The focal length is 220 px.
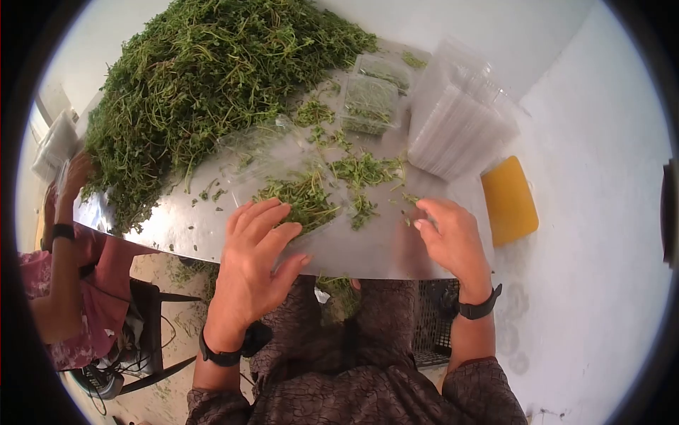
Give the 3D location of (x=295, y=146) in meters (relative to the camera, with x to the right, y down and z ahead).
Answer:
(-0.086, -0.110, 0.340)

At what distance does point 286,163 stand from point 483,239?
370 mm

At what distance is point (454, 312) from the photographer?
0.26m

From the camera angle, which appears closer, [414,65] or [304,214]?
[304,214]

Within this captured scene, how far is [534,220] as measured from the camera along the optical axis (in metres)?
0.64

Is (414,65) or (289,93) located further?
(414,65)

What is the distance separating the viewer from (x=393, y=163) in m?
0.36

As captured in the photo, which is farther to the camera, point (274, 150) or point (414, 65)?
point (414, 65)

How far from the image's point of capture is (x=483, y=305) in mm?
221

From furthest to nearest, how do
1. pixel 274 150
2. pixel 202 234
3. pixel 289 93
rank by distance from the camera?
pixel 289 93
pixel 274 150
pixel 202 234

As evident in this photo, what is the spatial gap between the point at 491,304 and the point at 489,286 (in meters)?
0.03

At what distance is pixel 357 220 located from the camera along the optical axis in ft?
1.01

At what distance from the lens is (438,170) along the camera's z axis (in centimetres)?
35.0

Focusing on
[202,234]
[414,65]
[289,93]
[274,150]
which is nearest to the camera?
[202,234]

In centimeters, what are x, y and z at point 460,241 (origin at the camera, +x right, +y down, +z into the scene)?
(13.4, 3.4, 23.2)

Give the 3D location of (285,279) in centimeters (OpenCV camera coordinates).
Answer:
(-6.3, 6.7, 20.8)

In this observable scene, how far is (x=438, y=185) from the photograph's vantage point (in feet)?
1.28

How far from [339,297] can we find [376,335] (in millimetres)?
558

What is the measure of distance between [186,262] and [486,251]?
3.301ft

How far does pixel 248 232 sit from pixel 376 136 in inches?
11.60

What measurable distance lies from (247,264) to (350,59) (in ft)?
1.75

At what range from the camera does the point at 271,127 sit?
0.34 meters

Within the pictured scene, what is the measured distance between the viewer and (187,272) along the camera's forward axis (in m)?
0.82
